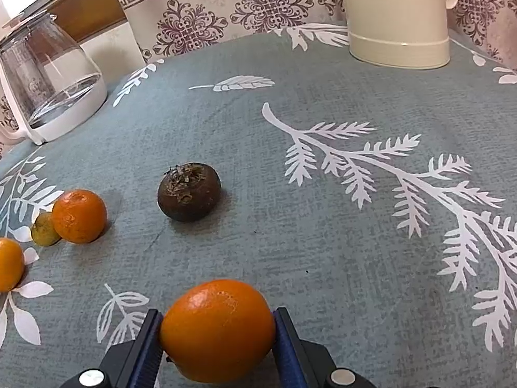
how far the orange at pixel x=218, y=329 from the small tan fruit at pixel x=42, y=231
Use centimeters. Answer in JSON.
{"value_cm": 18.5}
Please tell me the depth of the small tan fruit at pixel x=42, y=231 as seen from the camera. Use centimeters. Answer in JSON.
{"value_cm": 22.1}
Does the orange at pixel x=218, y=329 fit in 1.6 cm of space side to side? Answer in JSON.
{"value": false}
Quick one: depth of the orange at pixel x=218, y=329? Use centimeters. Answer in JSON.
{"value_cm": 10.0}
